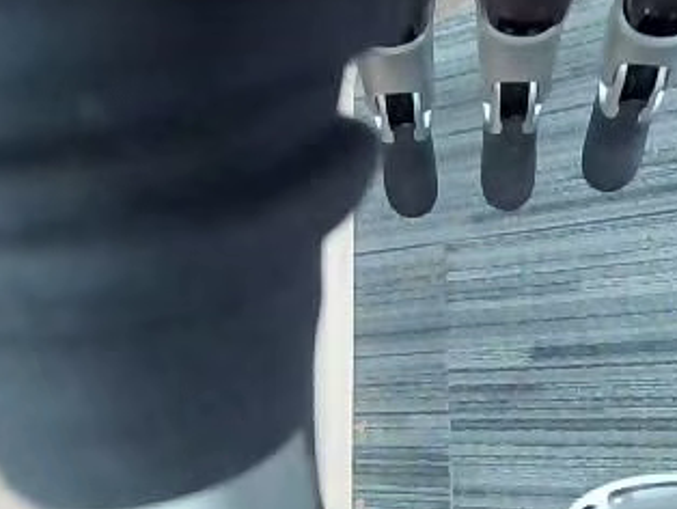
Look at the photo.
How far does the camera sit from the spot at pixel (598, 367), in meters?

0.559 meters or so.

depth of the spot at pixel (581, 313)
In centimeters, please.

Somewhere near 57.8 centimeters.

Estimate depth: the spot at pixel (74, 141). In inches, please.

Estimated at 1.9 inches.

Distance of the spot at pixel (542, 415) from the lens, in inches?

About 22.8 inches from the camera.

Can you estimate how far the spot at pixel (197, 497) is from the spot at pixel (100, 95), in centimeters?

3.7 centimeters or so.

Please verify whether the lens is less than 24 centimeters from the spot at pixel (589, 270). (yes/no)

no

